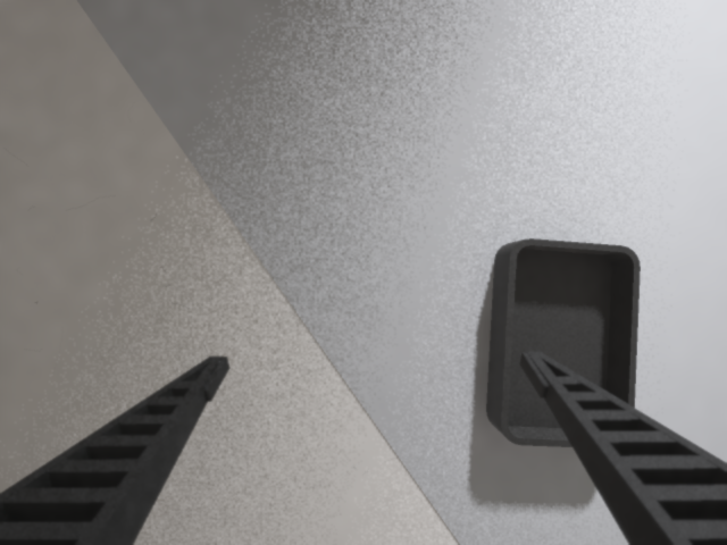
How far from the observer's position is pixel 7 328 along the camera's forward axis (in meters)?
0.165

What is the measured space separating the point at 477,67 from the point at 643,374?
186mm

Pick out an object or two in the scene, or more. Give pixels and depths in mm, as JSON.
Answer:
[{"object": "tray", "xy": [562, 323], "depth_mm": 178}]

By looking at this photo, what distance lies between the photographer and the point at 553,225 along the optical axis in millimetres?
182

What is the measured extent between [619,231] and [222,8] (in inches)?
9.39

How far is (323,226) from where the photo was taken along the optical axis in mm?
175

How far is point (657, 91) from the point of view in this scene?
0.616 feet

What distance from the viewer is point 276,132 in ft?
0.573

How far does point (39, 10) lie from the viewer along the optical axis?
0.170 m

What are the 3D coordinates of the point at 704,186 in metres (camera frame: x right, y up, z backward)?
(0.187, 0.047, -0.188)

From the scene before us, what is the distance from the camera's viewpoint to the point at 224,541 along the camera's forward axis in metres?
0.168

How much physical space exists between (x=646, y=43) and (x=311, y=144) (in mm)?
192

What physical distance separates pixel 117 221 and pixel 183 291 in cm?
4.7

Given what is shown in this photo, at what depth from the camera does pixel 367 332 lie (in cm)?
17.5

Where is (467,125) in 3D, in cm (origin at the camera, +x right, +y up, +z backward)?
(5.5, 7.8, -18.1)
